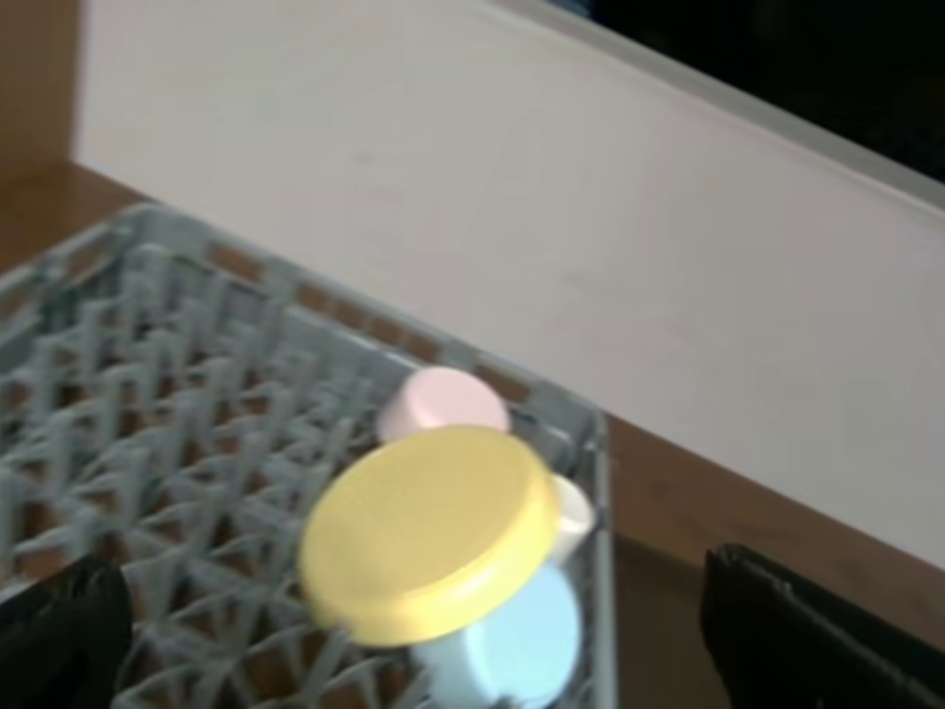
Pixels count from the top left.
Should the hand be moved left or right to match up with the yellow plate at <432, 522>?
right
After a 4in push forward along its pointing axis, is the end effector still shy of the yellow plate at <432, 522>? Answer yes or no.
yes
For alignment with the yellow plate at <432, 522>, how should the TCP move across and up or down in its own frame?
right by 0.6in, then down by 7.8in
